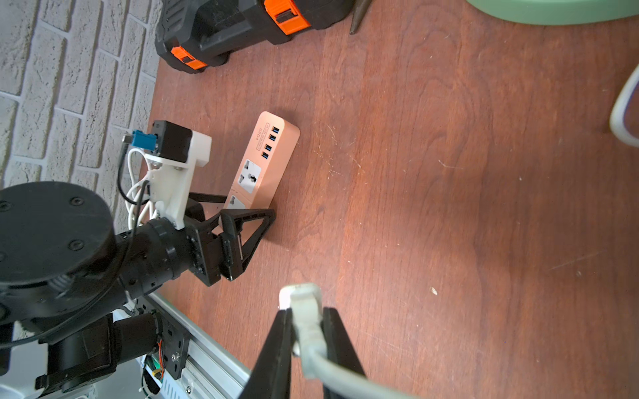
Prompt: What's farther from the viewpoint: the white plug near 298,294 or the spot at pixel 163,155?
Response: The spot at pixel 163,155

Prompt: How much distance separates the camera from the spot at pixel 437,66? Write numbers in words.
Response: Twenty centimetres

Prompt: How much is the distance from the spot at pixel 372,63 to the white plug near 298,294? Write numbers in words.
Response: Twenty-four centimetres

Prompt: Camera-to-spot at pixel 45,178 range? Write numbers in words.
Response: Fifty centimetres

